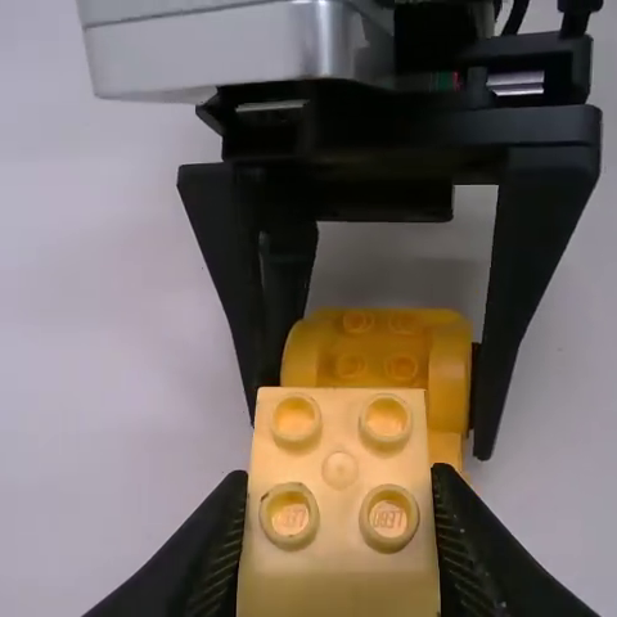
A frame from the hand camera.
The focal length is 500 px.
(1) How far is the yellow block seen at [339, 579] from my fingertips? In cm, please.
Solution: It's 1.8cm.
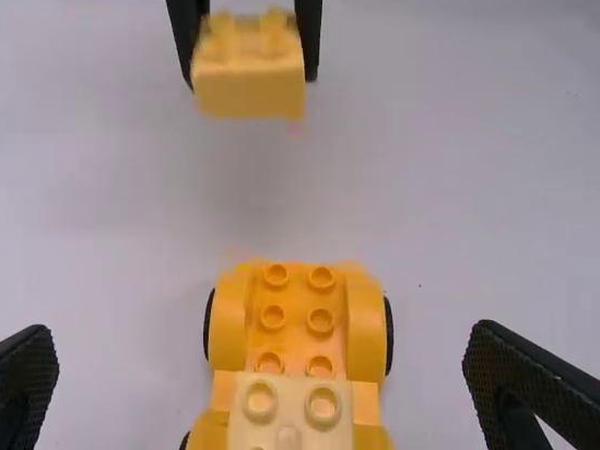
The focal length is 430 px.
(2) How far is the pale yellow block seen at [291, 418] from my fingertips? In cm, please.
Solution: It's 2.8cm.
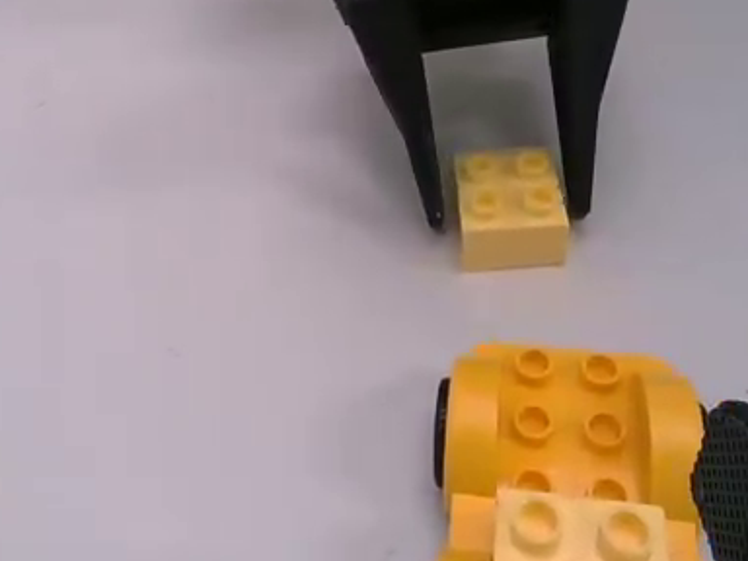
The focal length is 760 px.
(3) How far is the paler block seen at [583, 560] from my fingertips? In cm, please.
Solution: It's 7.4cm.
